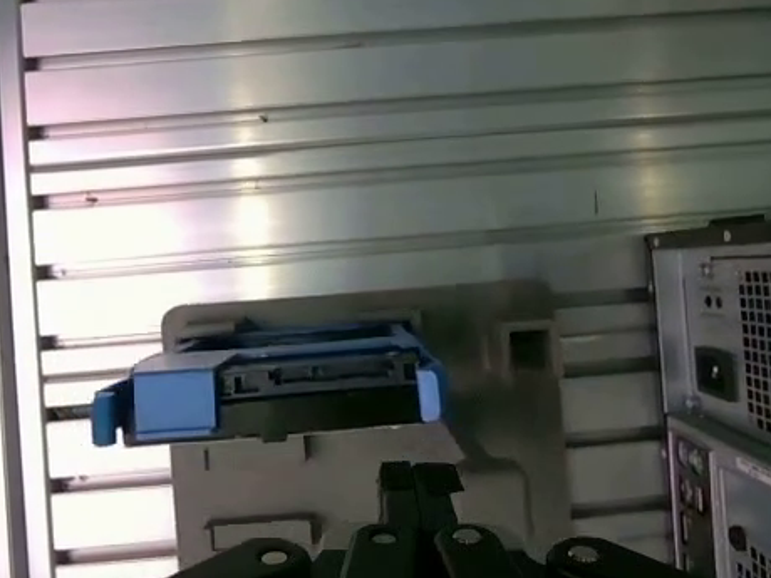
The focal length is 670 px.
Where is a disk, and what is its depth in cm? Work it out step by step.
Position in the image: (285, 389)
Opposite edges: (94, 399), (442, 372)
Size in pixels = √((442 − 94)² + (399 − 372)²) = 349 px
Real size ≈ 11.0 cm
Depth = focal length × real size / size in pixels = 670 × 11.0 / 349 = 21.1 cm
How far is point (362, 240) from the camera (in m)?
0.378
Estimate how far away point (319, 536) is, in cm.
36.0
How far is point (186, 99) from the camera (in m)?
0.380
